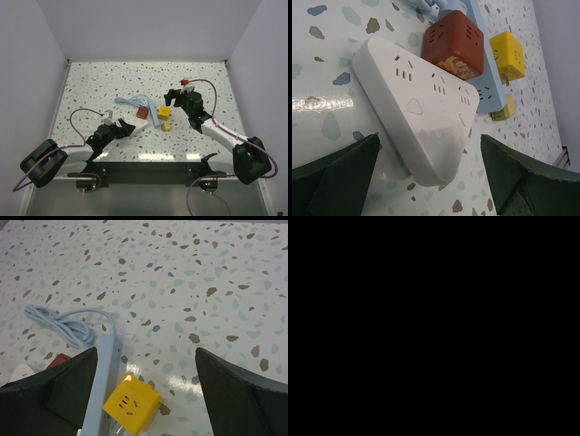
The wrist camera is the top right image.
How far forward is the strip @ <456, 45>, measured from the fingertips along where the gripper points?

80 mm

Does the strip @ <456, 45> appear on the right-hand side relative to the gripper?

yes

